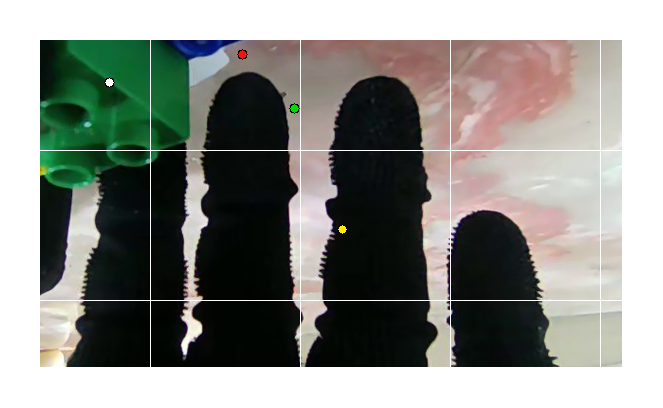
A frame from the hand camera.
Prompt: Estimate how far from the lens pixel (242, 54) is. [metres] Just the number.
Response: 0.137

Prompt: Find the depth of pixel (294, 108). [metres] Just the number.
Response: 0.163

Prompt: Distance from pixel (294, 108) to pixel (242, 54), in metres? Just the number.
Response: 0.030

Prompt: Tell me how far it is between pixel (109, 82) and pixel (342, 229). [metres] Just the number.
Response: 0.061

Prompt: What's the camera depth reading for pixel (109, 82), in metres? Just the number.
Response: 0.082

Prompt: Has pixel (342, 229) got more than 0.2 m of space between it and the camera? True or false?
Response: False.

